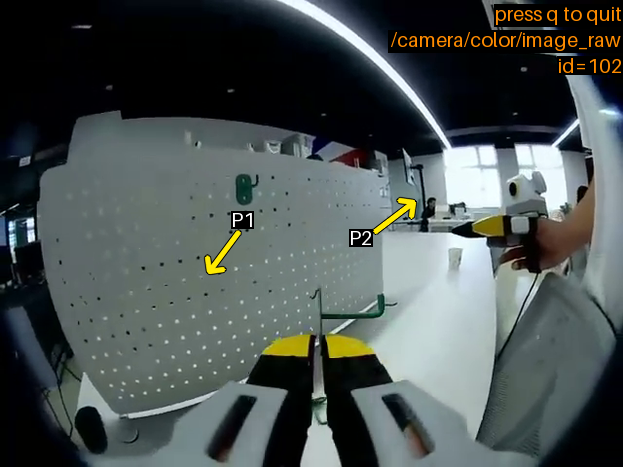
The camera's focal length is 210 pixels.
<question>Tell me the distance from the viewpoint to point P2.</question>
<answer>Approximately 494.1 centimetres.</answer>
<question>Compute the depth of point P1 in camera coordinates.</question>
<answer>Approximately 24.7 centimetres.</answer>
